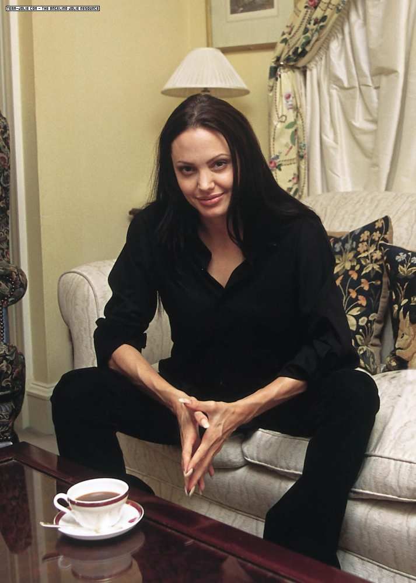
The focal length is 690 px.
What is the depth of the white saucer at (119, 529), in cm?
98.9
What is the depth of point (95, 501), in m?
0.981
